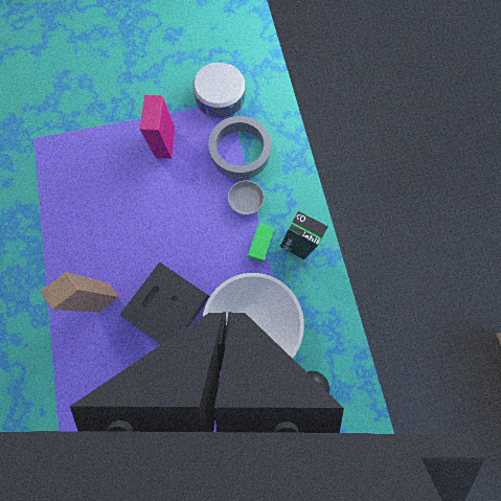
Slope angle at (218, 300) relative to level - 53 deg
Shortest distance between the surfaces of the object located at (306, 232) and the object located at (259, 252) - 16 millimeters
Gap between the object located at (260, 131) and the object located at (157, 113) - 61 millimeters
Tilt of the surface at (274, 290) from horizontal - 53 deg
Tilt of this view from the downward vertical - 13 deg
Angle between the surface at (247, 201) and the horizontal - 0 deg
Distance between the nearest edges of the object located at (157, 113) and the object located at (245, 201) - 112 millimeters
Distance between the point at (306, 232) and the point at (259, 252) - 94 millimeters
